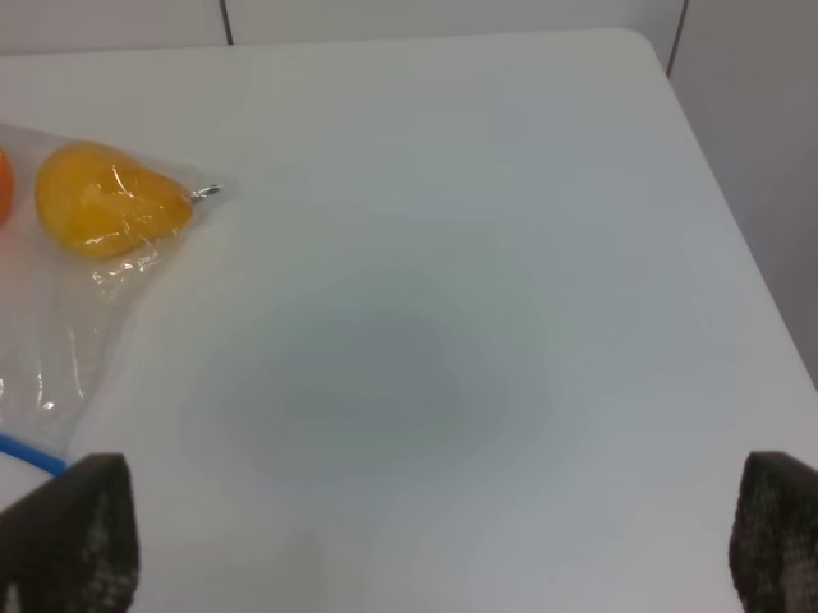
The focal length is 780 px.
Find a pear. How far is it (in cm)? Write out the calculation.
Pixel: (109, 199)
Endpoints: (81, 254), (133, 159)
Apparent size = √((133 - 81)² + (254 - 159)²) = 108 px
Real size ≈ 6.9 cm
Depth = focal length · real size / apparent size = 780 · 6.9 / 108 = 49.8 cm
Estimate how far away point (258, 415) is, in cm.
40.6
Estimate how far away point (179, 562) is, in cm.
35.6
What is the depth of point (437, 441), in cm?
39.5
